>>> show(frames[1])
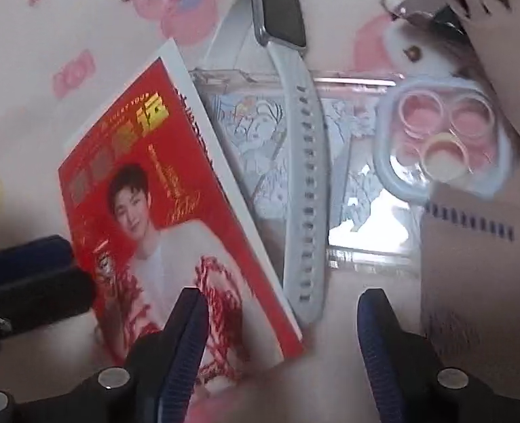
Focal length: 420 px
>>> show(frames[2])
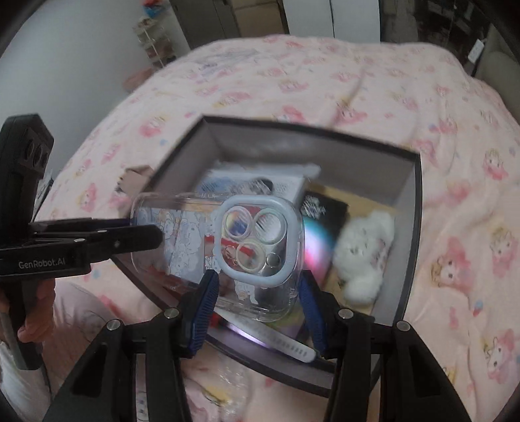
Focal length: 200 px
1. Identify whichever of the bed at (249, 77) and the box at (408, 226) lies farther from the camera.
bed
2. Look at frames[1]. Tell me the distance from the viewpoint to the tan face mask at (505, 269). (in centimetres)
11.4
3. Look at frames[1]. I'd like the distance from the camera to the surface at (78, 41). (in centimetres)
21.6
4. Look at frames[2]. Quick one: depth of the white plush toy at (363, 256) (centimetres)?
17.3
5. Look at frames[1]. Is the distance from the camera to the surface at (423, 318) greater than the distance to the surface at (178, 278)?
Nope.
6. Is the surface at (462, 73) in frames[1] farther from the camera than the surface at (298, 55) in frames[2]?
Nope.
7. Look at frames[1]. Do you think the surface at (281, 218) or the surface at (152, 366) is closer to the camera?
surface at (152, 366)
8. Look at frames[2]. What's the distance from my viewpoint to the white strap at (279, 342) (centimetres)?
15.6
